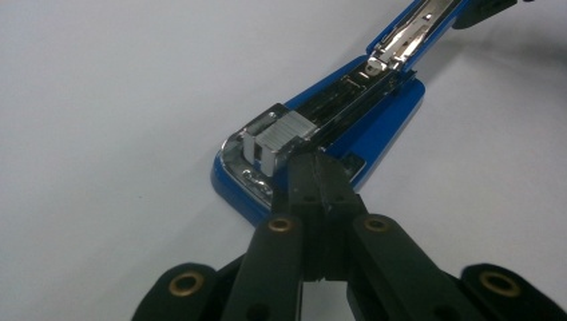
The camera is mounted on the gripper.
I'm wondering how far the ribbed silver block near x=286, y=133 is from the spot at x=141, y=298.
7.8cm

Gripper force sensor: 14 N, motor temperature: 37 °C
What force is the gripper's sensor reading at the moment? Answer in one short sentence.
The gripper force sensor reads 14 N.

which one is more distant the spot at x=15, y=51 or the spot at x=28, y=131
the spot at x=15, y=51

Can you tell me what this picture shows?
A black gripper reaches toward an opened blue stapler with a strip of silver staples, lying on a plain pale surface.

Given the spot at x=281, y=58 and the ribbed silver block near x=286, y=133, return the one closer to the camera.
the ribbed silver block near x=286, y=133

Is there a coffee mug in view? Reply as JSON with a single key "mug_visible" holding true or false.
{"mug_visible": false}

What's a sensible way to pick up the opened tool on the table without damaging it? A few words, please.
Grip the base gently, avoiding the hinge

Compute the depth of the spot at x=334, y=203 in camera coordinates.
7.5cm

